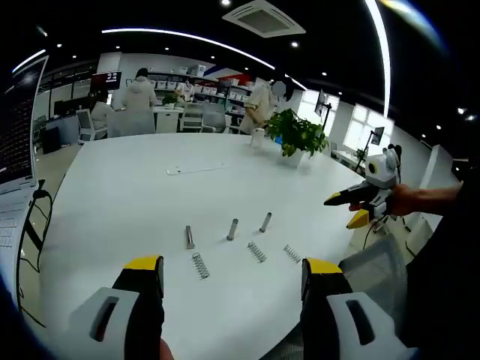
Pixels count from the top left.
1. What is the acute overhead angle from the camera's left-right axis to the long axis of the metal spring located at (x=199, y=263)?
Approximately 58 deg.
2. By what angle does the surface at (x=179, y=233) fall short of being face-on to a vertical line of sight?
Approximately 0 deg.
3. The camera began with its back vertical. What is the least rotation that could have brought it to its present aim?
Approximately 26 deg.
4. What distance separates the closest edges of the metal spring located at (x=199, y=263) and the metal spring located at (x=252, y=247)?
Approximately 0.111m.
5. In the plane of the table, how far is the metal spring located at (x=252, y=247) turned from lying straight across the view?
Approximately 53 deg.
